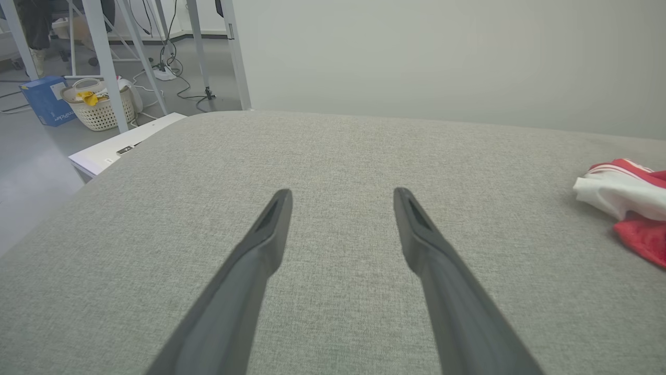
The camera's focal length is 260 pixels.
Q1. The surface at (581, 121) or the basket: which one is nearer the camera?
A1. surface at (581, 121)

